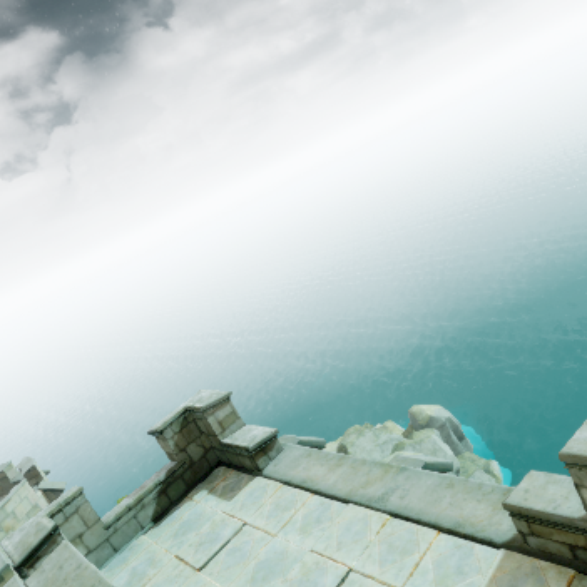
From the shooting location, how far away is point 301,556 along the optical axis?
749 cm

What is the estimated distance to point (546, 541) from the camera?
5269 mm

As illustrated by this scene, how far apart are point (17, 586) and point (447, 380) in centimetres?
5449

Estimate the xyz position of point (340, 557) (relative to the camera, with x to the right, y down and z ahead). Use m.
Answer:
(0.66, 3.35, 7.02)

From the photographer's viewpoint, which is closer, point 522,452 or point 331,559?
point 331,559

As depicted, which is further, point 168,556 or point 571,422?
point 571,422

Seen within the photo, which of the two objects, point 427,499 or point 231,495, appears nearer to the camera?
point 427,499

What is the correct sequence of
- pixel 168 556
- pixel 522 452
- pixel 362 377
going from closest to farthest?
1. pixel 168 556
2. pixel 522 452
3. pixel 362 377

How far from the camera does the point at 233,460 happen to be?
35.3 feet

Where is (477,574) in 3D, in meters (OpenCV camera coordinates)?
(2.00, 3.00, 5.68)

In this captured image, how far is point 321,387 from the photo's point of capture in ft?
257

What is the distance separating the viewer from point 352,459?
8819 mm

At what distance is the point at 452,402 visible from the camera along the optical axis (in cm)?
5658

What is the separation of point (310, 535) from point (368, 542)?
3.64 feet

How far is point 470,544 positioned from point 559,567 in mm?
1104

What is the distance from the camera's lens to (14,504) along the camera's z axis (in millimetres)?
27078

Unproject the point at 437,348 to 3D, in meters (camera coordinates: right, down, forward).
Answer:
(20.68, 7.81, 73.75)

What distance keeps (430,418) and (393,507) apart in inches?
1328

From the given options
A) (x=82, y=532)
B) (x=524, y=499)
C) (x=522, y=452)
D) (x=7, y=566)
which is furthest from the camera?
(x=522, y=452)

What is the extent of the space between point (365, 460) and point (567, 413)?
46.8 metres

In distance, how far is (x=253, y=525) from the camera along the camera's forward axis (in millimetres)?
8752

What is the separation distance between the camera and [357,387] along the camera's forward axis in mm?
76683

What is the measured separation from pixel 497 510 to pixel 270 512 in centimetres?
389
